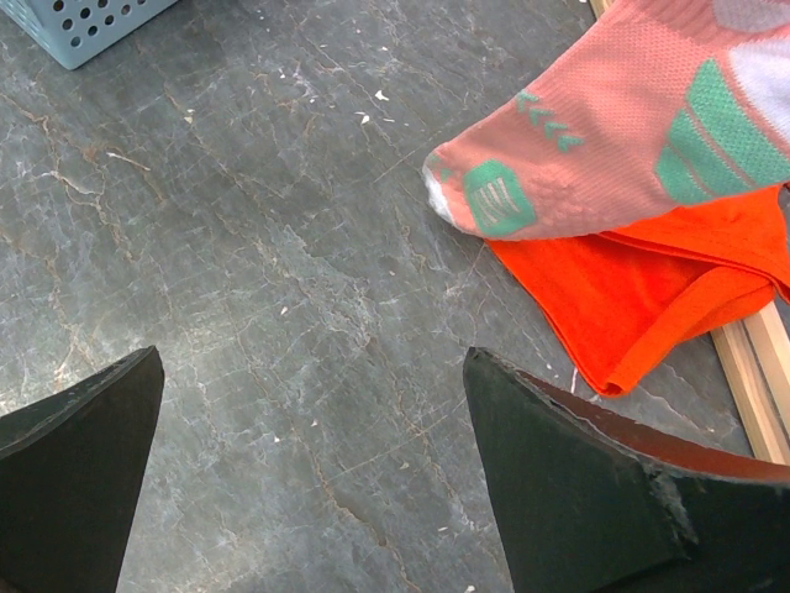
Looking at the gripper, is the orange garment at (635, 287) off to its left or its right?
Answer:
Right.
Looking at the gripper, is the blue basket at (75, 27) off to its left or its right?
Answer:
Left.
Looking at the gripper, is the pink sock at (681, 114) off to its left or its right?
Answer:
Right.
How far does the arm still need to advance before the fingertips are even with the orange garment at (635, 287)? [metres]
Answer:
Approximately 0.144m.
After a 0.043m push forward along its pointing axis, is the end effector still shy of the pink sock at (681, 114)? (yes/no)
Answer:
Yes.
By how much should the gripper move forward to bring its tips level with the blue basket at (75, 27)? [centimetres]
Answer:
Approximately 29.7cm.
